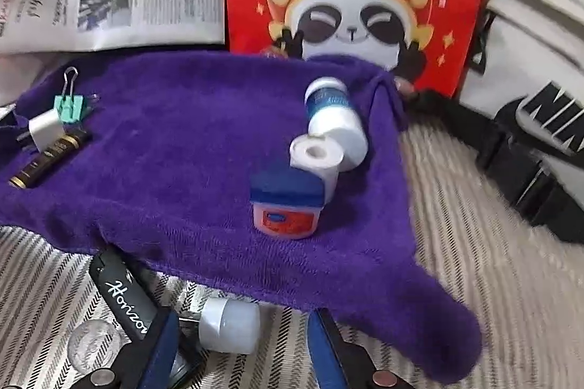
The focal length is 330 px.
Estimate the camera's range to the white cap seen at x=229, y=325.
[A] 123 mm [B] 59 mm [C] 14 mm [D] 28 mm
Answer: A
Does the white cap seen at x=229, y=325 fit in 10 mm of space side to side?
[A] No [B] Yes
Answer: A
